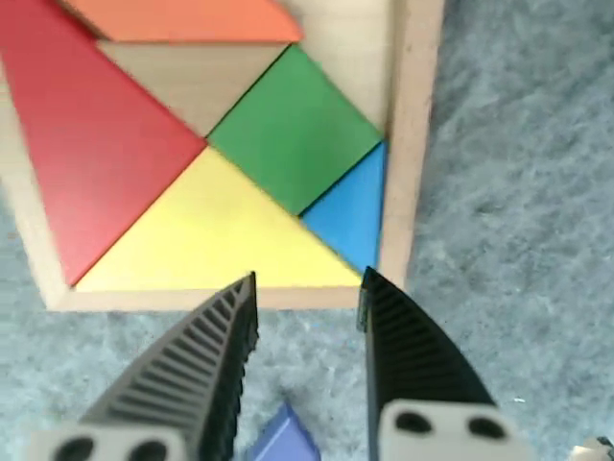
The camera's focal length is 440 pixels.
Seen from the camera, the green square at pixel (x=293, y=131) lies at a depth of 0.118 m.
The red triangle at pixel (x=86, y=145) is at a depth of 0.117 m.
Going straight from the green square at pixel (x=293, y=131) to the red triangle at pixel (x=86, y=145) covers 0.055 m.
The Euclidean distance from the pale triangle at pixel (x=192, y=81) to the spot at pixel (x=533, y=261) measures 0.132 m.
